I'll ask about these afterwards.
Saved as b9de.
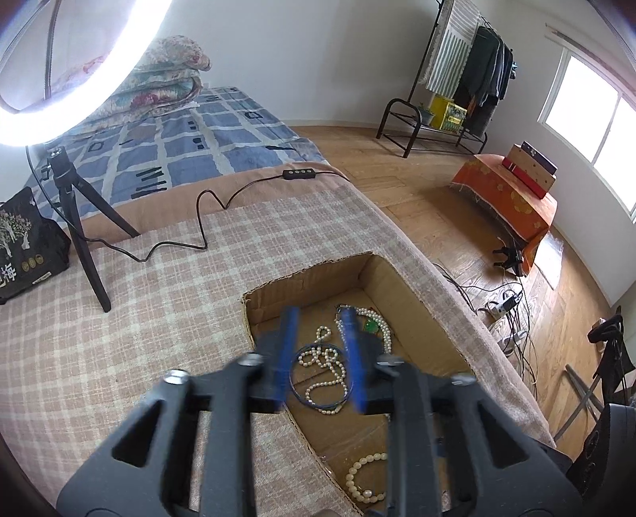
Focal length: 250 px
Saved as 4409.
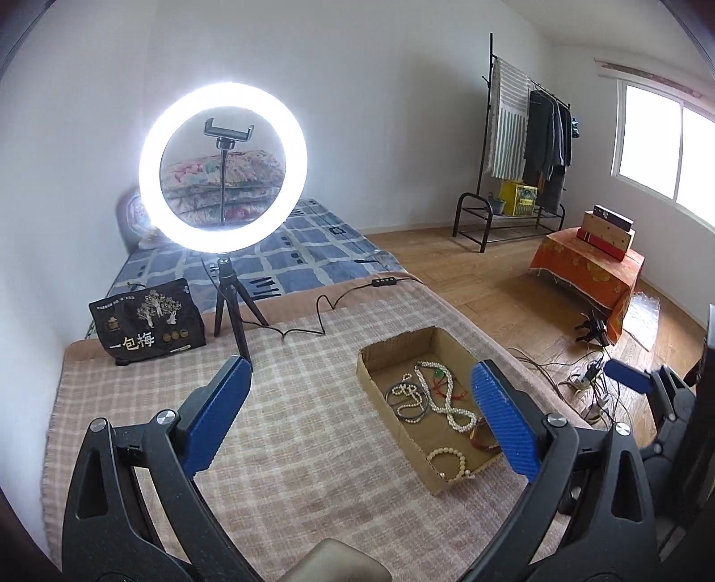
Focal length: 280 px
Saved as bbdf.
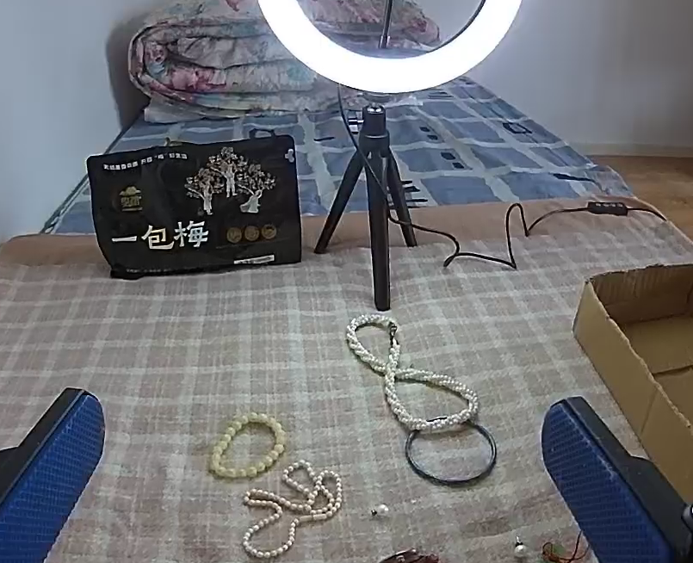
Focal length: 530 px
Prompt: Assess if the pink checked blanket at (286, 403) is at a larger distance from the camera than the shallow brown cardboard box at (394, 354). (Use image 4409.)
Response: no

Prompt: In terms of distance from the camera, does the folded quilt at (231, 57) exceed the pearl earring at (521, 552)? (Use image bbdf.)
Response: yes

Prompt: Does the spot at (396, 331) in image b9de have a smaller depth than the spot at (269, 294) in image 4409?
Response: yes

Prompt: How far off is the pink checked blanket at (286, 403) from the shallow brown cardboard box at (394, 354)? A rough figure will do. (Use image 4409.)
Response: about 0.20 m

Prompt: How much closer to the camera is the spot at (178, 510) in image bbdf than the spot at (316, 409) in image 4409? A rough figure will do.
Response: 0.06 m

